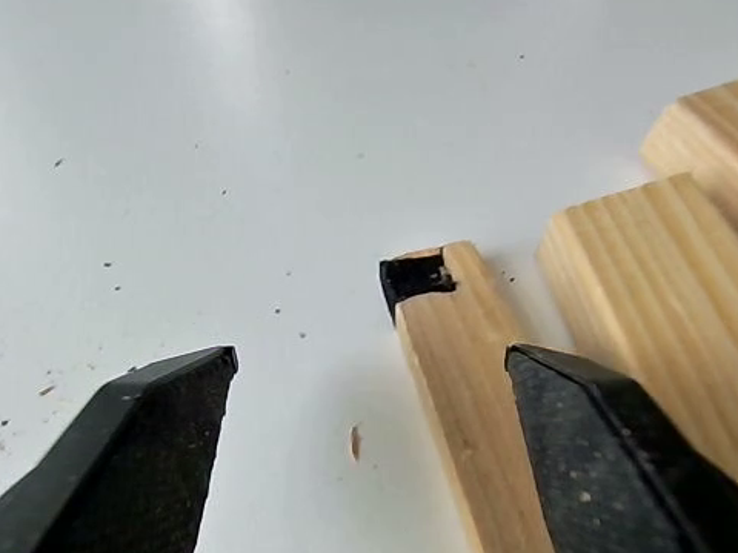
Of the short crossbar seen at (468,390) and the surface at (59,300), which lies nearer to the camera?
The short crossbar seen at (468,390) is closer.
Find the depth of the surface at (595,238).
Estimated at 11.5 cm.
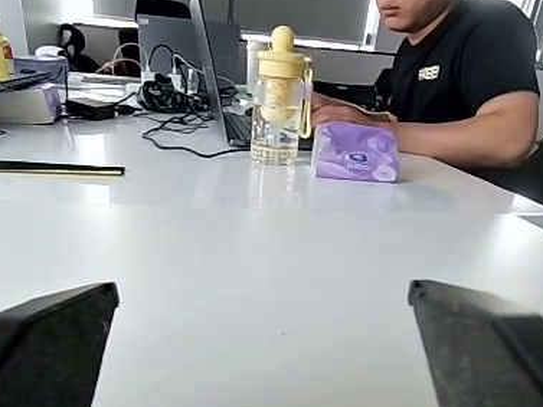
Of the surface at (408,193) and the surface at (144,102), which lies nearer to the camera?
The surface at (408,193) is closer.
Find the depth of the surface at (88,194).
Estimated at 47.7 cm.
